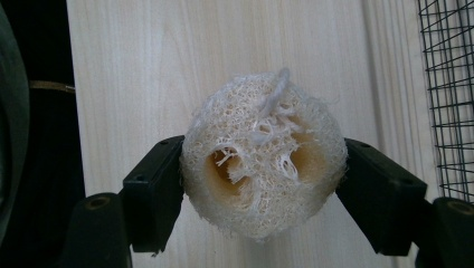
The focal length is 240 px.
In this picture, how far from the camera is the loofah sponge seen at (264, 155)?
Roughly 7 cm.
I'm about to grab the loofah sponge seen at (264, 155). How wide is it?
My estimate is 5 cm.
